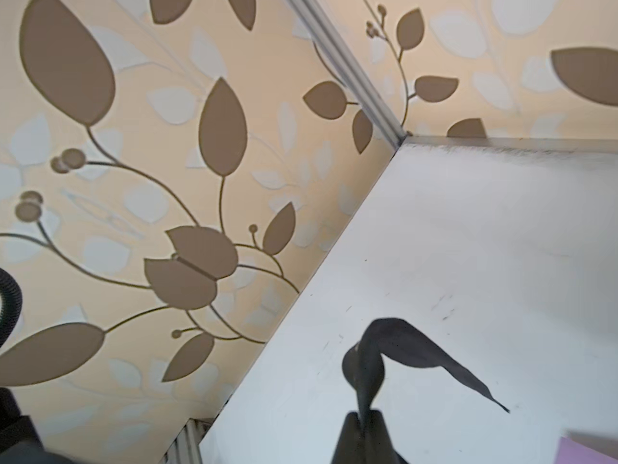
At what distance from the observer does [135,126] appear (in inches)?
22.39

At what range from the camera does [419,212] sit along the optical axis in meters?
0.54

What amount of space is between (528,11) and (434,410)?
44.2 cm

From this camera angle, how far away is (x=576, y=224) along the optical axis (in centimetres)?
33.4

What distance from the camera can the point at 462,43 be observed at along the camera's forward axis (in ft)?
1.43

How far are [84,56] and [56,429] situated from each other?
564 millimetres

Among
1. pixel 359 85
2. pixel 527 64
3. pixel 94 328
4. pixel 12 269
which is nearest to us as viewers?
pixel 527 64

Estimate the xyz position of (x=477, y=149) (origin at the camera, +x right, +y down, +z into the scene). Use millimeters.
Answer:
(292, -133, 520)

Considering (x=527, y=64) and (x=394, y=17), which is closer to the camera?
(x=527, y=64)

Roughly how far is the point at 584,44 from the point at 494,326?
31.4 centimetres

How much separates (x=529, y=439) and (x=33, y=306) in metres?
0.69

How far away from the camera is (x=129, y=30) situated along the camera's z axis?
54.1 cm

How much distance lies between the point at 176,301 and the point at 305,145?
379mm

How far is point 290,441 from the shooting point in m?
0.48

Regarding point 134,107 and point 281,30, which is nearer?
point 134,107

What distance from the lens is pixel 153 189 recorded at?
0.60m

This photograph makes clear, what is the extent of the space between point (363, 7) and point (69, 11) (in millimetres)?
414

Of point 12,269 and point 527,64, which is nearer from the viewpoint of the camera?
point 527,64

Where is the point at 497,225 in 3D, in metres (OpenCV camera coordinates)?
(0.264, -0.008, 0.413)

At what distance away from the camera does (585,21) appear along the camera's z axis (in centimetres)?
30.1

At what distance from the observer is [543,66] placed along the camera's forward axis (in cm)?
37.0

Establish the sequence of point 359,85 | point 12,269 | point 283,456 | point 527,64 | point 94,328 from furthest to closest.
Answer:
point 359,85 → point 94,328 → point 12,269 → point 283,456 → point 527,64

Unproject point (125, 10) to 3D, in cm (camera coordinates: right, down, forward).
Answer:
(-25.8, -29.9, 53.6)
